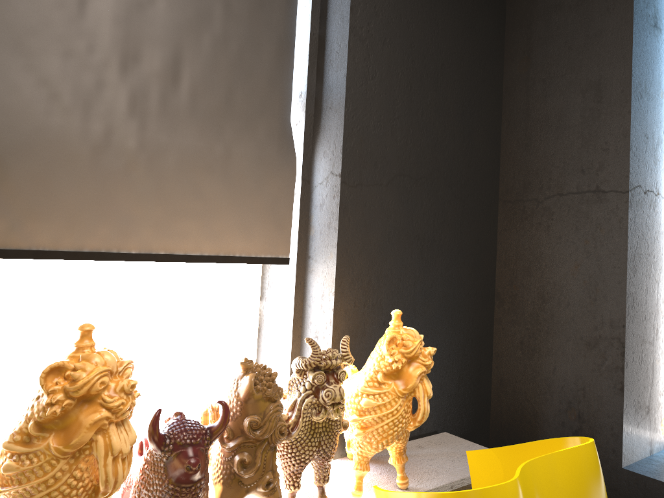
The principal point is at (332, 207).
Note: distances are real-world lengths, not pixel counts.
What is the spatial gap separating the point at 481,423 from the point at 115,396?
7.19 feet

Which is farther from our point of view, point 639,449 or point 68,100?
point 639,449

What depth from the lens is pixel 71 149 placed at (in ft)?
6.36

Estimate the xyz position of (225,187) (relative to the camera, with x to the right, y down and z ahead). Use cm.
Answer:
(-43, -8, 230)

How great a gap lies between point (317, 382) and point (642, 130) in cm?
195

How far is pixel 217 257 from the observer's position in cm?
228

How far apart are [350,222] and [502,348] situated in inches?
47.3

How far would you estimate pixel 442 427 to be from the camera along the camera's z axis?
9.15ft

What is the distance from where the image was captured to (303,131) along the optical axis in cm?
256

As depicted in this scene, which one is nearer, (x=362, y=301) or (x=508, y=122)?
(x=362, y=301)

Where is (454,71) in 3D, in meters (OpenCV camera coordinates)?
(0.62, -0.68, 2.88)

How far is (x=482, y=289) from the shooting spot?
118 inches

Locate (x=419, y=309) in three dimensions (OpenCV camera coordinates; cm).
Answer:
(41, 48, 270)

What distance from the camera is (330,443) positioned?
1859 millimetres

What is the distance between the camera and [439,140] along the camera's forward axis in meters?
2.80

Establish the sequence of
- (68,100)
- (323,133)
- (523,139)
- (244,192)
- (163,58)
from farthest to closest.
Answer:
1. (523,139)
2. (323,133)
3. (244,192)
4. (163,58)
5. (68,100)

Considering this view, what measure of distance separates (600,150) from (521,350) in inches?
41.7

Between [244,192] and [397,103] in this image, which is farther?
[397,103]

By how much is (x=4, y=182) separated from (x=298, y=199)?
45.3 inches

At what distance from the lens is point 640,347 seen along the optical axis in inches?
103

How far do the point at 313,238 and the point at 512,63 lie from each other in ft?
4.96

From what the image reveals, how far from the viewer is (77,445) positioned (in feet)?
4.19

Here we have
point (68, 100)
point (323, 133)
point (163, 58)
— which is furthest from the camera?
point (323, 133)
